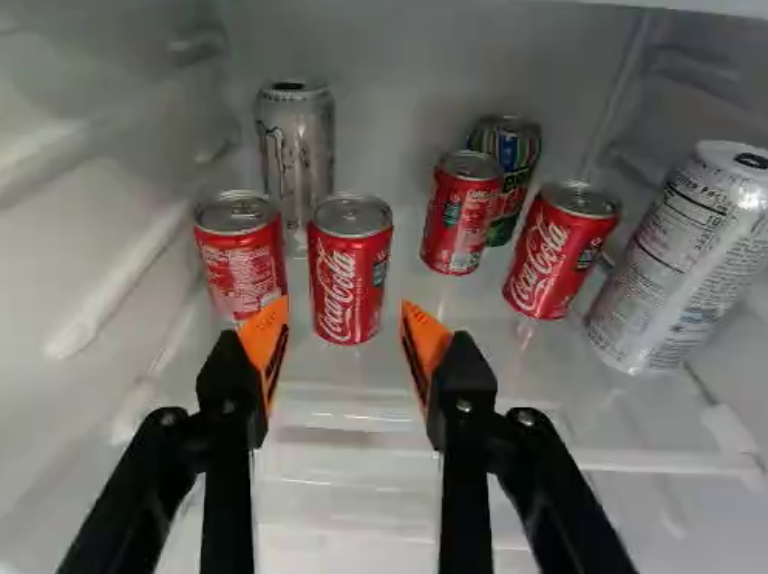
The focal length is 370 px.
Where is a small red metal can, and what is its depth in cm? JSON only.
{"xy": [348, 275], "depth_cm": 23.6}
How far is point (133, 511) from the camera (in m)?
0.093
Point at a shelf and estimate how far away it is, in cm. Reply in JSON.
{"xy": [346, 369], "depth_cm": 26.8}
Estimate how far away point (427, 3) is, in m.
0.310
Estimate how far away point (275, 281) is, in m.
0.258
